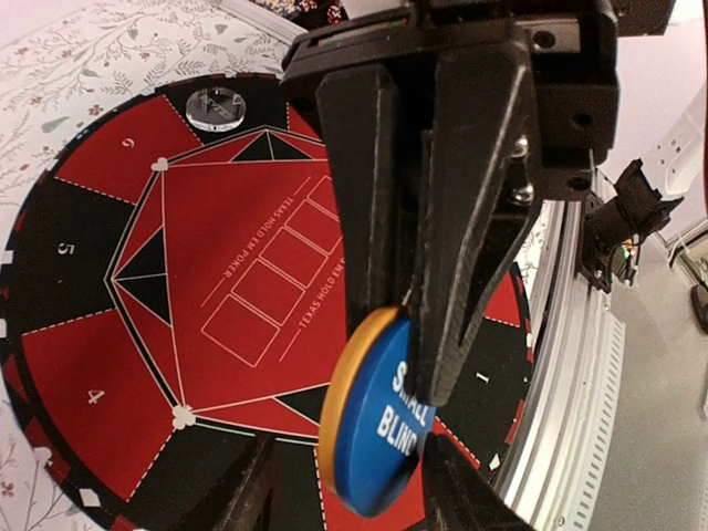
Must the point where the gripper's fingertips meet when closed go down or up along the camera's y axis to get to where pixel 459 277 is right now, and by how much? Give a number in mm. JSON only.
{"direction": "up", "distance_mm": 48}

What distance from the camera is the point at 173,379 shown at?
8.76 inches

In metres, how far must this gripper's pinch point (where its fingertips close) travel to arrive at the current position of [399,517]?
0.189

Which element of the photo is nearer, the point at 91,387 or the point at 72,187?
the point at 91,387

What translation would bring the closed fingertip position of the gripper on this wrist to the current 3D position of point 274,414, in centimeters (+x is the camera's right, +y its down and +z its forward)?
(-5.1, 5.2, 14.2)

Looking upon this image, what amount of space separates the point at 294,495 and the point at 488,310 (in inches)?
9.26

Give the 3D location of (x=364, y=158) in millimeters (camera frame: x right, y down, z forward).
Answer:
(3, -23, 82)

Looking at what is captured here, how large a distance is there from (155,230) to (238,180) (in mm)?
85

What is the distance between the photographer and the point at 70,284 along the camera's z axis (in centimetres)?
22.2

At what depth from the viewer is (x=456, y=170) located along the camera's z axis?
71 mm

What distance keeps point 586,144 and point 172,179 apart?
298 millimetres

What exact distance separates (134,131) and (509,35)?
338 mm

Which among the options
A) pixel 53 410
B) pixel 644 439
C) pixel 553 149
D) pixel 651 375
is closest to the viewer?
pixel 553 149

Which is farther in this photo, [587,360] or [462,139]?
[587,360]

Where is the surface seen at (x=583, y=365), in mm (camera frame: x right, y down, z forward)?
(259, 117, 355)

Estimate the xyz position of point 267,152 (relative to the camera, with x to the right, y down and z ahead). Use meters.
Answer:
(-0.078, -0.101, 0.339)

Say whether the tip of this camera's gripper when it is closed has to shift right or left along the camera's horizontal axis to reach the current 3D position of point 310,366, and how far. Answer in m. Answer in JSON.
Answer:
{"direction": "left", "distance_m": 0.029}

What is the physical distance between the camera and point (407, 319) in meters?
0.078

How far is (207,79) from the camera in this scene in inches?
14.25

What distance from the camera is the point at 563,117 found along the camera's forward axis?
8.9 centimetres

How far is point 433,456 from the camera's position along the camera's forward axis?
8.5 cm

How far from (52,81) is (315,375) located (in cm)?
41.3

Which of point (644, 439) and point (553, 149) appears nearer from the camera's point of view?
point (553, 149)

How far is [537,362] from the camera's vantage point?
1.106 ft

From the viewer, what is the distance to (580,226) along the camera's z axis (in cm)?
47.2

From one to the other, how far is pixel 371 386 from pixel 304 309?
0.218 m

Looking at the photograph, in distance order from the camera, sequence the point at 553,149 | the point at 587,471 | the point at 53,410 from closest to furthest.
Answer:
the point at 553,149
the point at 53,410
the point at 587,471
